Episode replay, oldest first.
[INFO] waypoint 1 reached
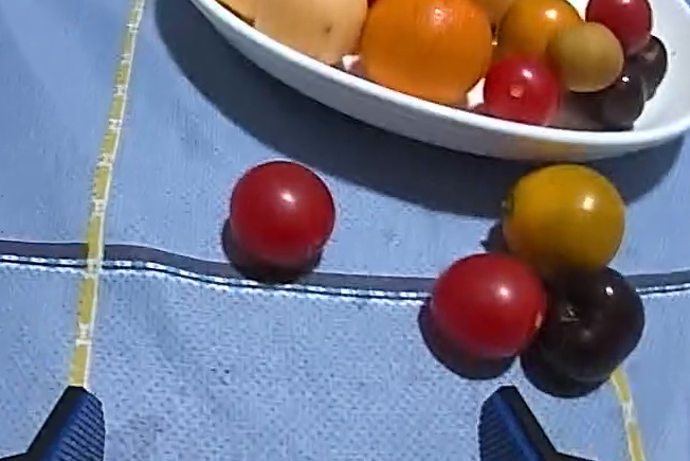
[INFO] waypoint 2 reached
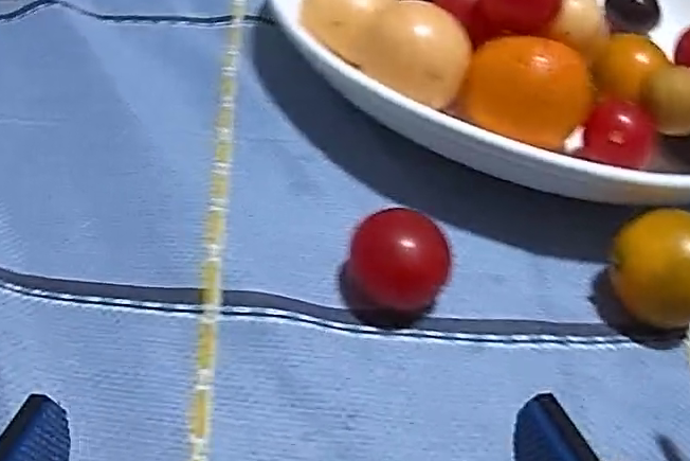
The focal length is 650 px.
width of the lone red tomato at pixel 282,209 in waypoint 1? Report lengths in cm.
2.9 centimetres
